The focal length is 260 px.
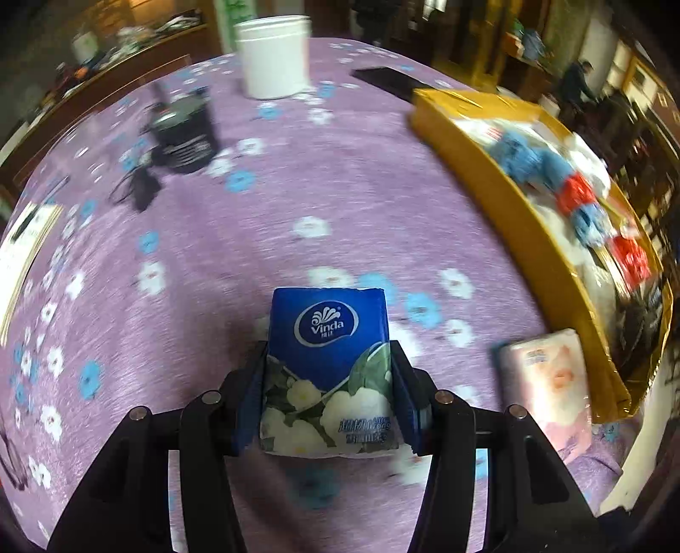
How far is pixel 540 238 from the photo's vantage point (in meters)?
0.120

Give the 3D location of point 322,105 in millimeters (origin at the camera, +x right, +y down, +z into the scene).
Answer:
(-5, -198, 253)

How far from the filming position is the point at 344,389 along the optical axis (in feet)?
0.304

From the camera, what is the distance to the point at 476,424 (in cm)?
6.4

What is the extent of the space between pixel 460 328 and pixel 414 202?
0.094 m

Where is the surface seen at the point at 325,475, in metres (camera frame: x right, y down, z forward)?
(0.000, 0.092, 0.098)

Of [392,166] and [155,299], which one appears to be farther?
[392,166]

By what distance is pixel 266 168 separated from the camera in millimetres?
194

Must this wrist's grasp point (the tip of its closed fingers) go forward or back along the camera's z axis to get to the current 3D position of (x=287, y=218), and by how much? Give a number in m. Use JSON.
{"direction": "forward", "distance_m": 0.038}

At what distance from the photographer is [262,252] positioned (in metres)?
0.157

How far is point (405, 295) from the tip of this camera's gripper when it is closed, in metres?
0.053

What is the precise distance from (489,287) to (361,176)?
0.121 meters

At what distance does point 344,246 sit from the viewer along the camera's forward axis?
159 mm

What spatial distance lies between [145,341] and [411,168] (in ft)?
0.754

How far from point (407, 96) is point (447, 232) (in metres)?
0.226

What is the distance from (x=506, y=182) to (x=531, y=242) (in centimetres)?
4.3

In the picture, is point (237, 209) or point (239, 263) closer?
point (239, 263)

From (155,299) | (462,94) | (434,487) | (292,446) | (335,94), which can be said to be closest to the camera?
(434,487)

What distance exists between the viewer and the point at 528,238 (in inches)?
5.19

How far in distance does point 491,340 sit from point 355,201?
12.7cm

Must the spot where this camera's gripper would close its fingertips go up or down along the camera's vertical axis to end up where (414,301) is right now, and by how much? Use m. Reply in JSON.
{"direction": "up", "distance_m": 0.022}

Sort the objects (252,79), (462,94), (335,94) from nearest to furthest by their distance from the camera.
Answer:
1. (462,94)
2. (252,79)
3. (335,94)

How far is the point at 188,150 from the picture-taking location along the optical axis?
18.2cm

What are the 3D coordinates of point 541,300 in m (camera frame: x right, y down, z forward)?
(0.143, 0.015, 0.131)

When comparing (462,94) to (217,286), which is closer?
(217,286)

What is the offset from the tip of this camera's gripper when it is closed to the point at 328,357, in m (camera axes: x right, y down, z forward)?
(0.001, -0.004, -0.030)

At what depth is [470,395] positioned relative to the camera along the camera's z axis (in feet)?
0.371
